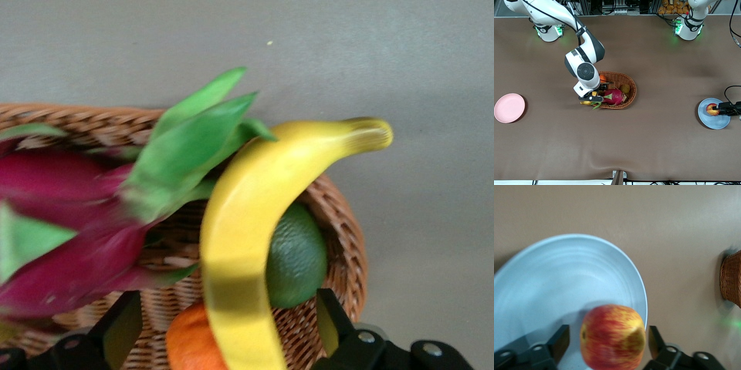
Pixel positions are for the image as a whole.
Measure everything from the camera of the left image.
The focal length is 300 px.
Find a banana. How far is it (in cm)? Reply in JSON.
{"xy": [240, 231], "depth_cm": 14.7}
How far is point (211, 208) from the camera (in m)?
0.152
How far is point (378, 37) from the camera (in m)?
0.226
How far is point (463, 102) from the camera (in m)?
0.244
